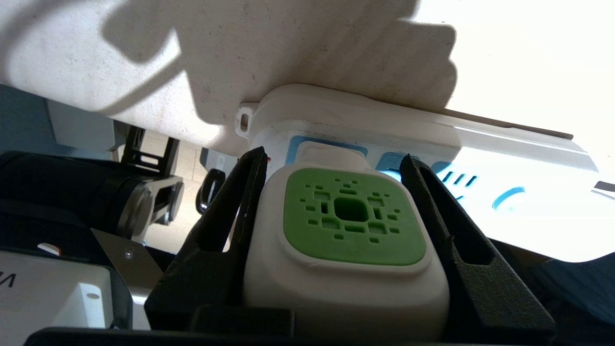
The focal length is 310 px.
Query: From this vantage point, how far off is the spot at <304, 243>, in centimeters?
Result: 7.3 cm
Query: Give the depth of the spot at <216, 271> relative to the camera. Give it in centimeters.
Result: 7.2 cm
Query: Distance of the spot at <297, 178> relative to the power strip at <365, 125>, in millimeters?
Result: 63 mm
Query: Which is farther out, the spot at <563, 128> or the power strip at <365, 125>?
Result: the spot at <563, 128>
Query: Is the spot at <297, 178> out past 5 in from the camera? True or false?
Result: false
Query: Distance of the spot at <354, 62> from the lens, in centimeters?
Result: 14.6 cm
